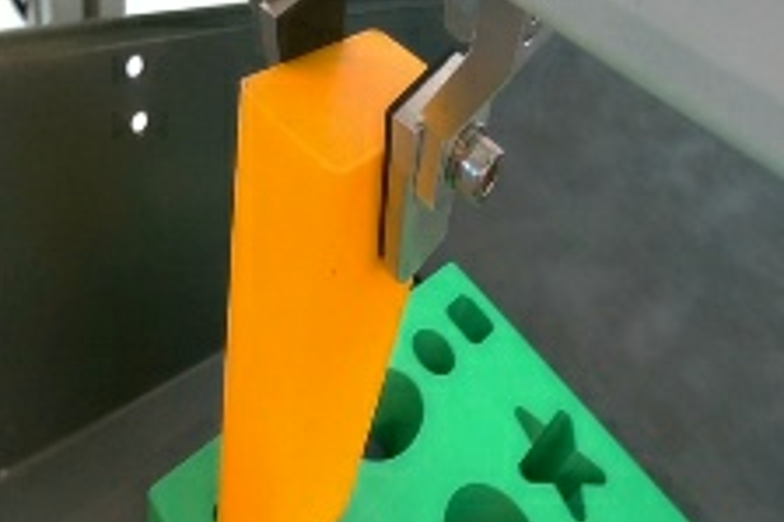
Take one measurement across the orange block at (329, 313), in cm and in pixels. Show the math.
Real size ≈ 5.0 cm
Endpoints: (231, 308), (399, 318)
Size in pixels = √((399 − 231)² + (318 − 308)²) = 168 px
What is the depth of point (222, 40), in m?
0.269
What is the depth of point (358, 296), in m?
0.140
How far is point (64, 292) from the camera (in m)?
0.256
